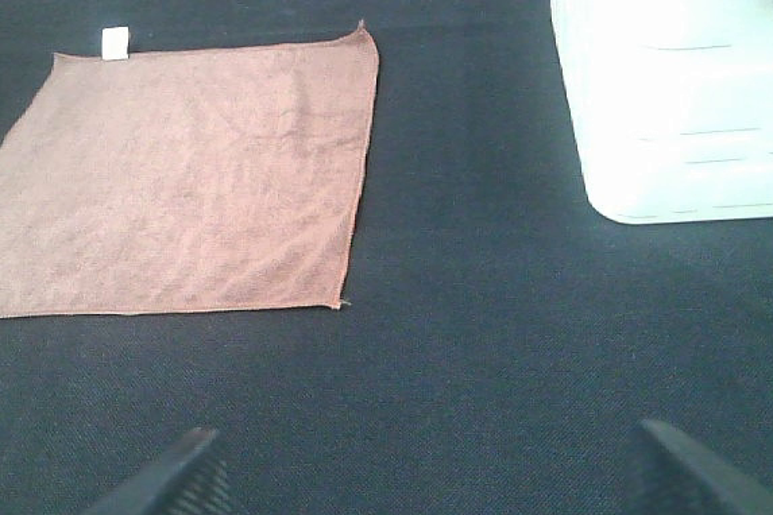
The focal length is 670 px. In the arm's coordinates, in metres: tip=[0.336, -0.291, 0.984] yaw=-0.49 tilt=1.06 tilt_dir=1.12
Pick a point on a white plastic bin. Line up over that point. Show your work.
White plastic bin: at (704, 109)
Spot straight below the gripper: below the image
Gap right in the image: about 0.156 m
Gap up in the image: about 0.269 m
Image right, in the arm's axes = (cos(yaw), sin(yaw)) = (cos(-0.49), sin(-0.49)) = (0.882, -0.471)
Image up, in the arm's axes = (-sin(yaw), cos(yaw)) = (0.471, 0.882)
Move = gap right * image right + gap up * image up = 0.156 * (0.882, -0.471) + 0.269 * (0.471, 0.882) = (0.264, 0.164) m
Target = tip + move = (0.336, -0.291) + (0.264, 0.164) = (0.600, -0.127) m
Distance to move = sqrt(0.264^2 + 0.164^2) = 0.311 m
Lined up to begin with (within 0.02 m)? 0.311 >= 0.02, so no
